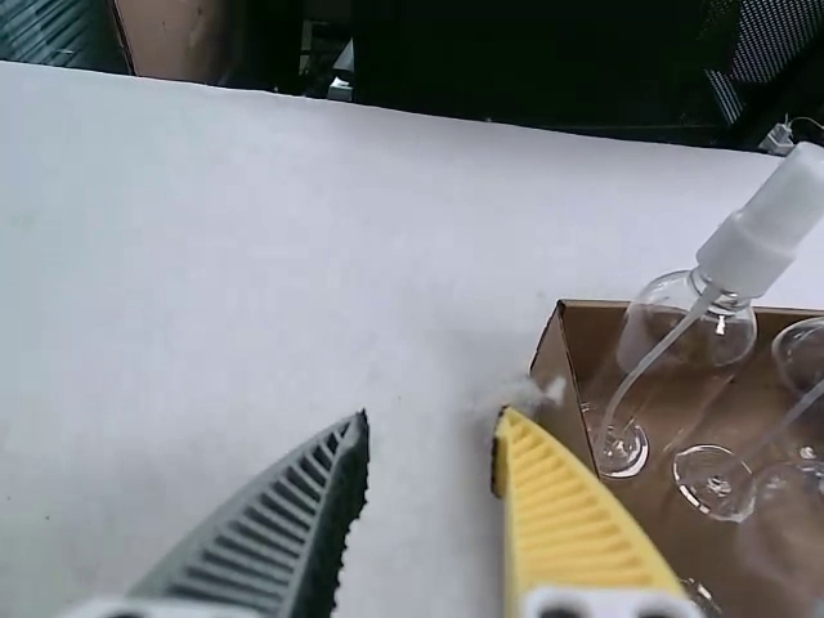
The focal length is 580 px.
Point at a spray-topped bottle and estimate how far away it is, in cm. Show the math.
Position in the image: (688, 334)
Edges: (667, 274), (754, 344)
Apparent size = √((754 - 667)² + (344 - 274)²) = 112 px
True size ≈ 3.7 cm
Depth = focal length · true size / apparent size = 580 · 3.7 / 112 = 19.2 cm
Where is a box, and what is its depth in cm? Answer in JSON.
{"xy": [699, 547], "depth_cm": 23.6}
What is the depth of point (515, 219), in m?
0.362
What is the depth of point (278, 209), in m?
0.350
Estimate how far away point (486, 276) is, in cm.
32.8
